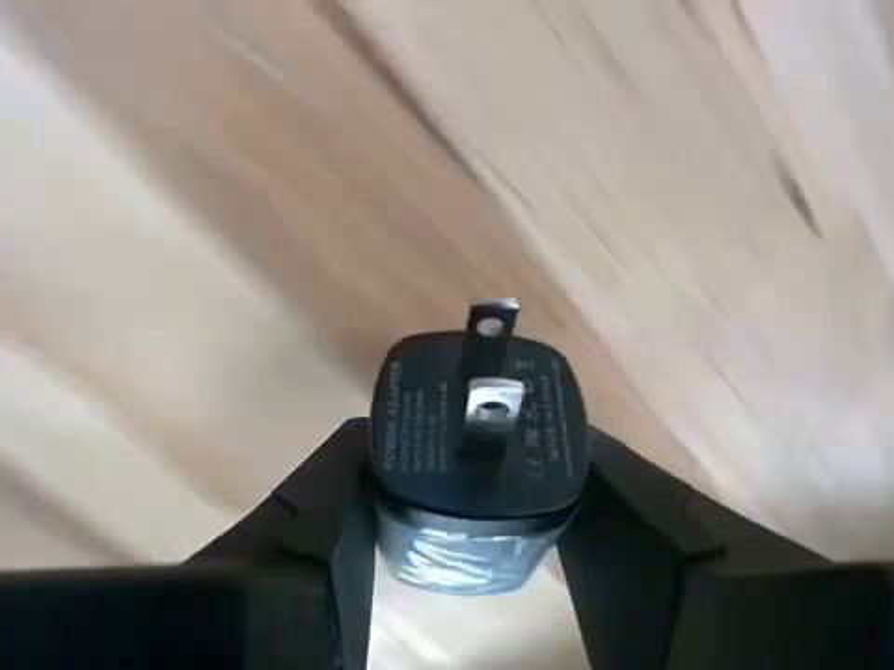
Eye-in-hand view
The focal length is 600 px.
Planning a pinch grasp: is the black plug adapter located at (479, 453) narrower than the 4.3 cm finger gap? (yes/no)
yes
